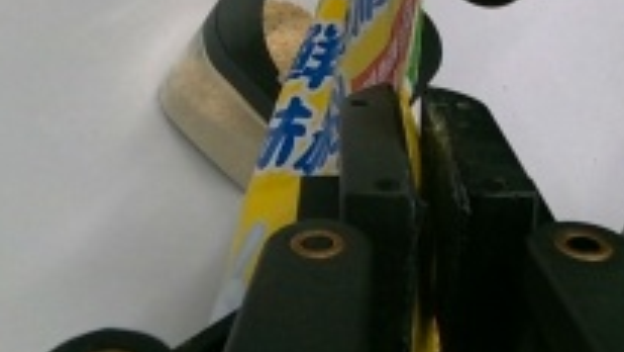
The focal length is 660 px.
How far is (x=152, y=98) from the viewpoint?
0.918ft

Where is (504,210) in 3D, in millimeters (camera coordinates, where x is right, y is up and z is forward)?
(23, -4, 78)

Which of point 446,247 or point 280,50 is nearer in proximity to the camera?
point 446,247

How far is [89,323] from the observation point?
0.253 metres

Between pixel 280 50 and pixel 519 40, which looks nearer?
pixel 280 50

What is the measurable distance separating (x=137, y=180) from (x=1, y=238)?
0.053 m

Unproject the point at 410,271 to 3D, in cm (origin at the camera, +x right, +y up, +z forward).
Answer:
(1.2, -1.2, 8.1)

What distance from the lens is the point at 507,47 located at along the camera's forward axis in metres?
0.376

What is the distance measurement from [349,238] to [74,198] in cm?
20.8

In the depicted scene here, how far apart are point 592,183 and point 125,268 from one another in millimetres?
270

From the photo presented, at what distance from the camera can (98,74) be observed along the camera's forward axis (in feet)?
0.891

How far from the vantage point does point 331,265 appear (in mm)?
70

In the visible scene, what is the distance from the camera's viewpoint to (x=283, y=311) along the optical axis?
0.208 feet

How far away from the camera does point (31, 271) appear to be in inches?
9.76

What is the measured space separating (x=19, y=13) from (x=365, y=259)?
0.784 ft

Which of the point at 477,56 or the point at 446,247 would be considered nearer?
the point at 446,247

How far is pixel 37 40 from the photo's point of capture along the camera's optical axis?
26.4 cm

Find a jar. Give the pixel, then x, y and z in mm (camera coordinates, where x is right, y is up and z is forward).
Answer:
(231,89), at (-27, 30, 224)
